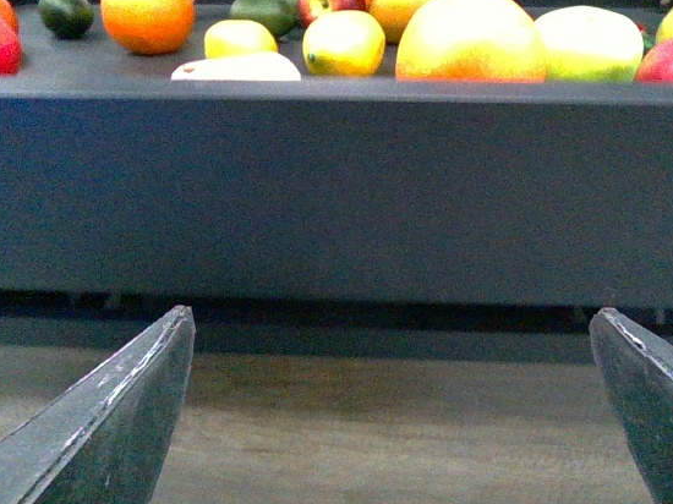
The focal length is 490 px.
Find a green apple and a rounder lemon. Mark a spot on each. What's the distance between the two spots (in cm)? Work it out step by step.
Green apple: pixel (591, 42), depth ≈ 29.2 cm
Rounder lemon: pixel (344, 42), depth ≈ 38.8 cm
Difference across the image ≈ 15.4 cm
Depth difference = 38.8 - 29.2 = 9.6 cm
Distance = √(difference across the image² + depth difference²) = √(15.4² + 9.6²) = 18.1 cm
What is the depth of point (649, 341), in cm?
8.5
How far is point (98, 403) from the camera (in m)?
0.070
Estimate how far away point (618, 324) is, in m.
0.092
